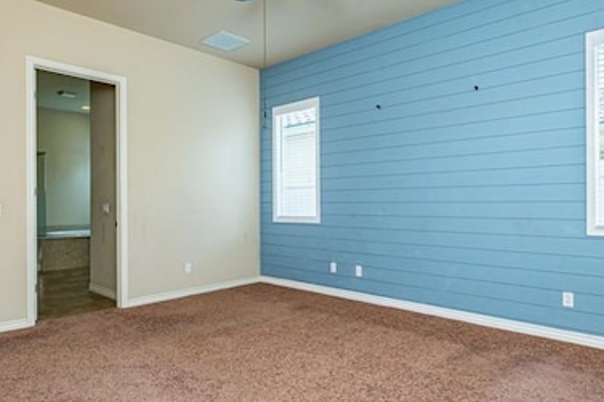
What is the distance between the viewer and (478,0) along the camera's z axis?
4143 mm

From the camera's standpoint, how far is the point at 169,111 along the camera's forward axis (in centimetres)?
509

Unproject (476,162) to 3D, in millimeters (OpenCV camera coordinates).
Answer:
(1652, -368, 4181)

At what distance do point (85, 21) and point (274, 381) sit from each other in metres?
4.01

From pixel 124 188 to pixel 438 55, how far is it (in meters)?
3.64

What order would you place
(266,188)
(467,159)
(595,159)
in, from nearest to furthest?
1. (595,159)
2. (467,159)
3. (266,188)

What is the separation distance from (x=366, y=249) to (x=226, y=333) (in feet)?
6.52

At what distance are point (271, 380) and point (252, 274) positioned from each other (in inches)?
132

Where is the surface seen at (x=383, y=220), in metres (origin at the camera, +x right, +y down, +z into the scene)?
(0.90, 0.22, 4.87)

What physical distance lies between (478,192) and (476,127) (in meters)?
0.63

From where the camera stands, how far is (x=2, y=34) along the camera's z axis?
3.73m

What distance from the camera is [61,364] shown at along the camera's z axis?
118 inches

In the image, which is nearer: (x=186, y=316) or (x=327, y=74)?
(x=186, y=316)

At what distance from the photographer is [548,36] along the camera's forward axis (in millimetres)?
3748

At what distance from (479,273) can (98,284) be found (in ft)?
15.0

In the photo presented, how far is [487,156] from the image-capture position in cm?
411

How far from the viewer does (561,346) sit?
3521 mm

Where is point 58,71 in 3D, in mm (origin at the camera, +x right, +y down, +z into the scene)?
(-2465, -1306, 4133)

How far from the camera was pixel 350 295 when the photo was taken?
5128 millimetres

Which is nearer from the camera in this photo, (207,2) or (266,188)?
(207,2)

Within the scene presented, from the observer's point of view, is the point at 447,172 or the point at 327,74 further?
the point at 327,74

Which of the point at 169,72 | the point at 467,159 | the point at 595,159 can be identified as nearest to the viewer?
the point at 595,159

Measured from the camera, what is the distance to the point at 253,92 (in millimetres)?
6171
